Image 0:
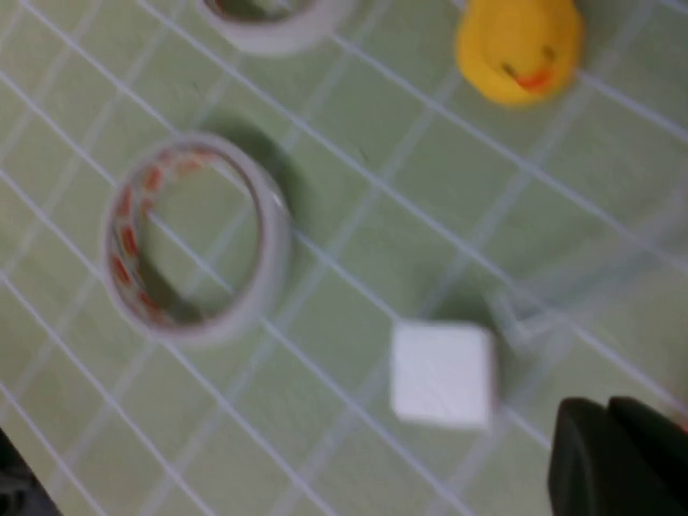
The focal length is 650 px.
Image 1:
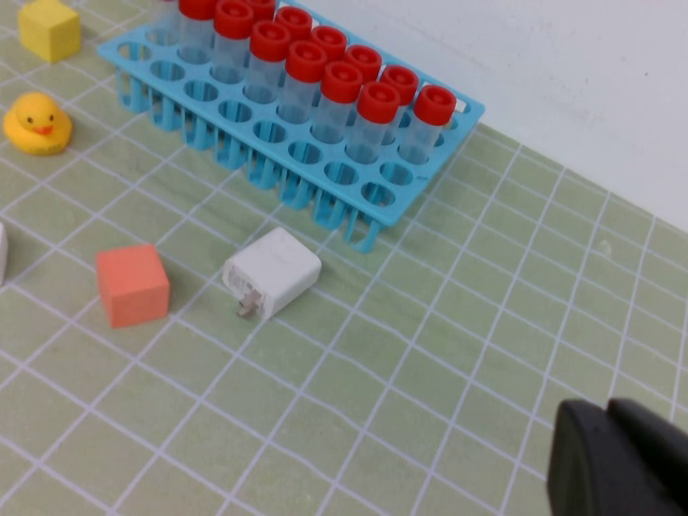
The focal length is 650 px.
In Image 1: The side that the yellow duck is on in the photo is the left.
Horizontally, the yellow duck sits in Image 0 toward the right.
